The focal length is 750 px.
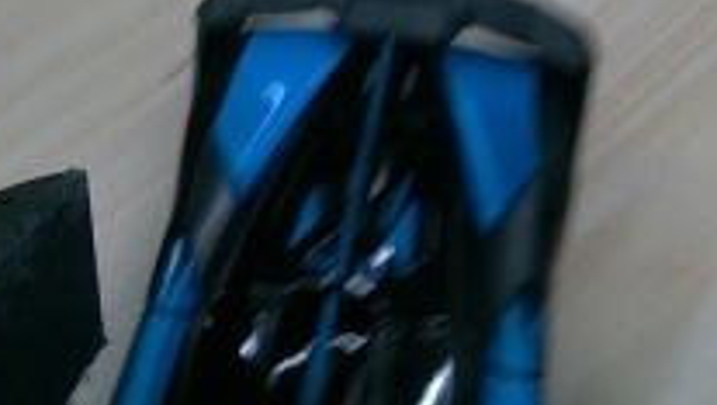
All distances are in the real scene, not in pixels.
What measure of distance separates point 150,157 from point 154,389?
2.34 inches

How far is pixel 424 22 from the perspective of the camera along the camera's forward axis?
5.16 inches

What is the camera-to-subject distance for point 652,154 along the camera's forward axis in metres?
0.150

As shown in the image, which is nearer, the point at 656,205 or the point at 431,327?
the point at 431,327

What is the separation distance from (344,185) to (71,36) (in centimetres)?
8.9

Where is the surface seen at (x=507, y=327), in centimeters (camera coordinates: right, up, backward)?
(2.3, -1.9, -11.6)

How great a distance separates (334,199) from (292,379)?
29 mm

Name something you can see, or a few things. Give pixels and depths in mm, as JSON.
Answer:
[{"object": "car", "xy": [365, 295], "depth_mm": 118}]

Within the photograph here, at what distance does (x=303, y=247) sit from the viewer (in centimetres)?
12.1

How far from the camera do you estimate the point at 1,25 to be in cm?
17.6

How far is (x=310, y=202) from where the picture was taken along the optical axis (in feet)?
0.406

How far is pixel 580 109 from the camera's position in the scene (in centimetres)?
13.1

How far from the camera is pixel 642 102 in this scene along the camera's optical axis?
155 mm

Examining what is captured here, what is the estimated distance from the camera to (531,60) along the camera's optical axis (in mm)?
130

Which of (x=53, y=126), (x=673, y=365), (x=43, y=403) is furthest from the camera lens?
(x=53, y=126)

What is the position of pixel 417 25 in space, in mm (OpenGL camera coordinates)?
(10, 31, -131)

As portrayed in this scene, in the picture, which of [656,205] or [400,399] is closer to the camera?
[400,399]

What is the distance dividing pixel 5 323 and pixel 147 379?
4.4 cm
